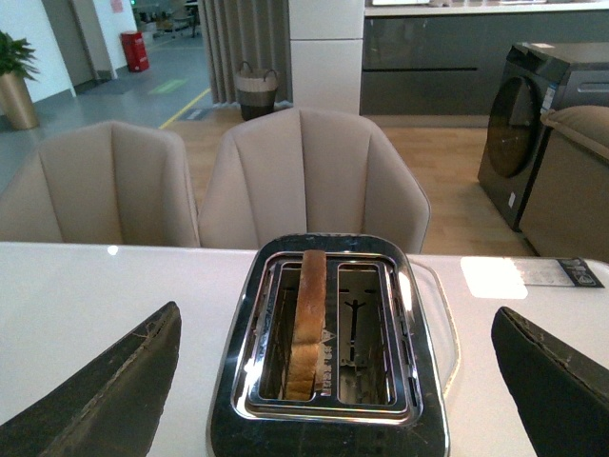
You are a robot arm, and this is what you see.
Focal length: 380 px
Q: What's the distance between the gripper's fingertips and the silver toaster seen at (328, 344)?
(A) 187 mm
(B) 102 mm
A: (A)
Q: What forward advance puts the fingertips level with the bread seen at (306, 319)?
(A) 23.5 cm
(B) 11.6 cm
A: (B)
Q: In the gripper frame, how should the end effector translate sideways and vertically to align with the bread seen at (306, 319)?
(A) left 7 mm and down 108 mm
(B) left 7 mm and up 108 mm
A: (A)
